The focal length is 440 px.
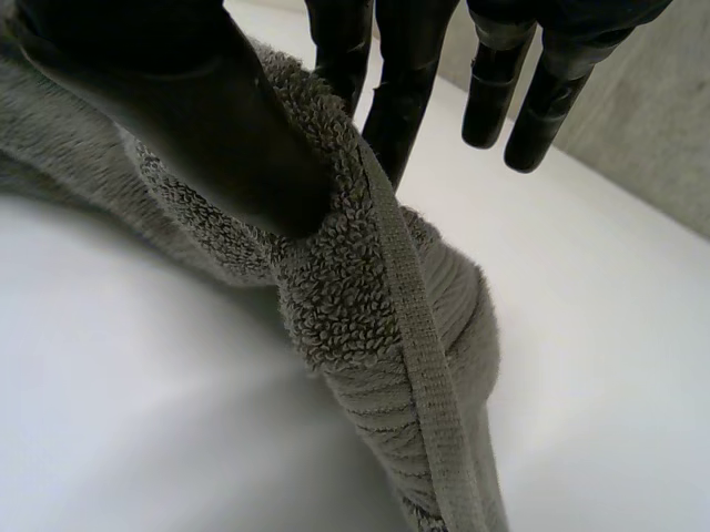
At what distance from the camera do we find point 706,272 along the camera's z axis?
51.2cm

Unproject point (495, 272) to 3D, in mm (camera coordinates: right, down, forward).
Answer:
(140, 9, 424)

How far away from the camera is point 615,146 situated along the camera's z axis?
2.066 ft

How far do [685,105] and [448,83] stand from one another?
1.179 ft

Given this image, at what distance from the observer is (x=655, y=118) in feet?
1.929

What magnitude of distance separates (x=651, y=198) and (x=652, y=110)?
0.394 ft

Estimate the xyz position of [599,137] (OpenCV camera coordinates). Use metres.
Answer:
(0.368, -0.184, 0.642)

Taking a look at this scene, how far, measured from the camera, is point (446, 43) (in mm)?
790

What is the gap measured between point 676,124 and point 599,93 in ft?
0.361

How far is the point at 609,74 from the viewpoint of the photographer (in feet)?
2.025

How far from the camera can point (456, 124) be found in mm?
650

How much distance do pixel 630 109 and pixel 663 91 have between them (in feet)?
0.136

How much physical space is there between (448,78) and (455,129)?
0.719 ft

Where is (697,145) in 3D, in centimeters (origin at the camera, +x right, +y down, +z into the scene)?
(44.8, -15.1, 56.1)

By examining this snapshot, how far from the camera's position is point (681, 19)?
0.548 m

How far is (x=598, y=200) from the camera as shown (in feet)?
1.914

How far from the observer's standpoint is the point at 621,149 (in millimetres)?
623
